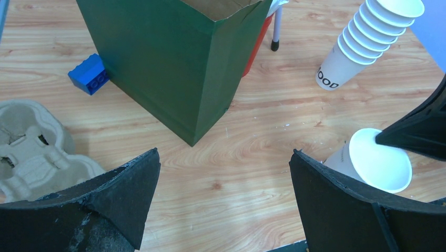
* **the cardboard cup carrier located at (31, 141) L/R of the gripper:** Left.
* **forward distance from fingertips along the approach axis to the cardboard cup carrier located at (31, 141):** 3.8 in.
